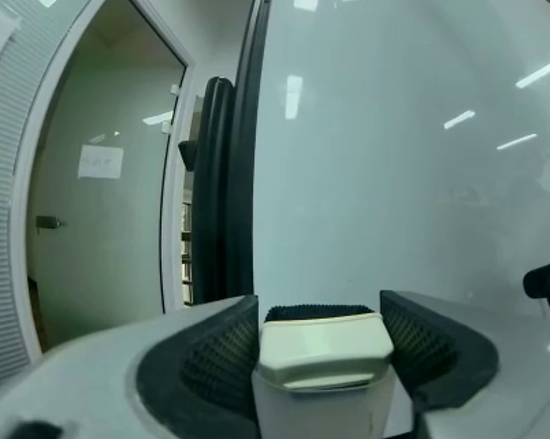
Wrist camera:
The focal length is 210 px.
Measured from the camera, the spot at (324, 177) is fourteen centimetres away.
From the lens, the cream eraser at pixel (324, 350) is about seven centimetres away.
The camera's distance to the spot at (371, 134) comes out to thirteen centimetres.
